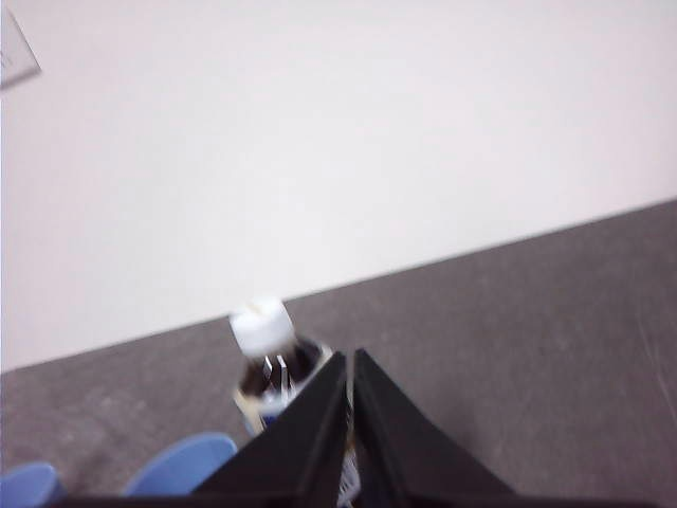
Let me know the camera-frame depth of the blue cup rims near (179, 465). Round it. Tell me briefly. Looks like 34 cm.
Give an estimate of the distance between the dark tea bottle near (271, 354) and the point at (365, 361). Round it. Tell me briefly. Roughly 15 cm in a straight line.
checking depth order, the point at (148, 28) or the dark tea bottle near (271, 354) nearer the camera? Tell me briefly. The closer one is the dark tea bottle near (271, 354).
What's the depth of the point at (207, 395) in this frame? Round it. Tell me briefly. Looks like 59 cm.
